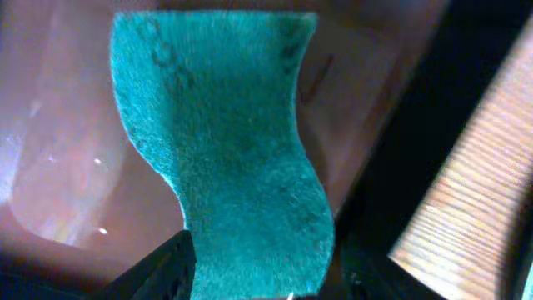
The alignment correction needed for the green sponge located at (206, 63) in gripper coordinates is 20 millimeters left and 59 millimeters up.
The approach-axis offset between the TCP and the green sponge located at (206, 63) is 23 millimeters.
